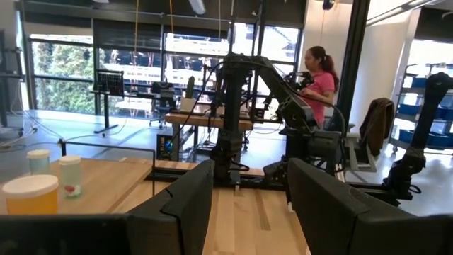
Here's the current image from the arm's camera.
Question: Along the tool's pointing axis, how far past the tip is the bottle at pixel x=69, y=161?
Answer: About 196 mm, forward only.

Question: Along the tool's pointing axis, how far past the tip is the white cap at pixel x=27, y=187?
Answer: About 103 mm, forward only.

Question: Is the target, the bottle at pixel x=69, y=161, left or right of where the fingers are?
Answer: Left, as far as I can tell.

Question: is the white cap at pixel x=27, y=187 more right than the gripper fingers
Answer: no

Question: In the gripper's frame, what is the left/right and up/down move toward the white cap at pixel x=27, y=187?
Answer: The gripper should go 220 mm left and 81 mm down.

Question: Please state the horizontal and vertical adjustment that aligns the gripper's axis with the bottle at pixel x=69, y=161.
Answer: The in-plane displacement from the gripper axis to the bottle at pixel x=69, y=161 amounts to 242 mm left and 101 mm down.

